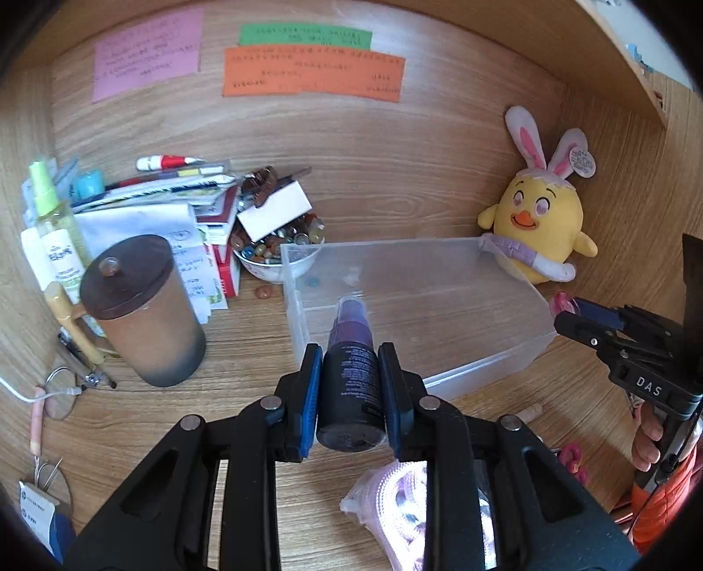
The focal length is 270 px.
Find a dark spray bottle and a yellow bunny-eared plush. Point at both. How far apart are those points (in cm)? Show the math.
Dark spray bottle: at (350, 407), depth ≈ 8.0 cm
Yellow bunny-eared plush: at (538, 213), depth ≈ 30.4 cm
Difference across the image ≈ 29.7 cm
Depth difference = 30.4 − 8.0 = 22.4 cm
Distance = √(difference across the image² + depth difference²) = √(29.7² + 22.4²) = 37.2 cm
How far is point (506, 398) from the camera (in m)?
0.228
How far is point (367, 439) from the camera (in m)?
0.081
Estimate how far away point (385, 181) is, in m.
0.348
